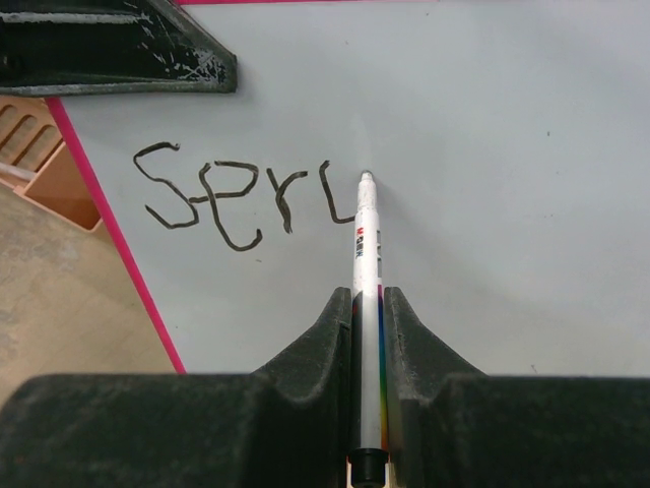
### Is it pixel (72, 84) or pixel (618, 267) that's closer to the camera?
pixel (72, 84)

### In three-dimensional space, how far apart are the slim white marker seen at (367, 233) and the smooth whiteboard seen at (565, 153)? Use m.
0.103m

### Estimate the distance from the camera to pixel (41, 62). Use m.
0.164m

### distance from pixel (33, 185) to pixel (41, 62)? Use m.
0.213m

### How far off is pixel (161, 124) from pixel (496, 369)? Use m.
0.246m

### How far is the slim white marker seen at (367, 233) from me, looking through this camera? Use m.
0.168m

